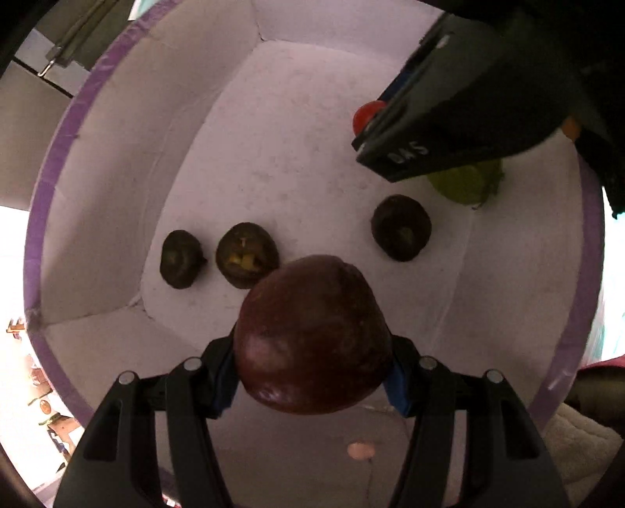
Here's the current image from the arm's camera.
**Along the viewing direction, how far away is the spot at (122, 259) in inches? Return JSON.**
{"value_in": 5.5}

**Where along the depth axis is the spot at (141, 195), counting from the camera in inches? Return JSON.**
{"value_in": 5.5}

**Camera-to-spot at (200, 130) range in inches? Return JSON.**
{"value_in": 6.7}

**So is the spot at (338, 142) further from the camera than 10 inches, would you say? Return JSON.**
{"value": false}

**Estimate the true distance between the spot at (286, 110) and the spot at (220, 173). Report lengths in inches. Return JSON.**
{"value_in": 3.0}

**camera to the spot at (220, 173) distance pls
Report lengths in inches. Return JSON.**
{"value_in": 6.9}

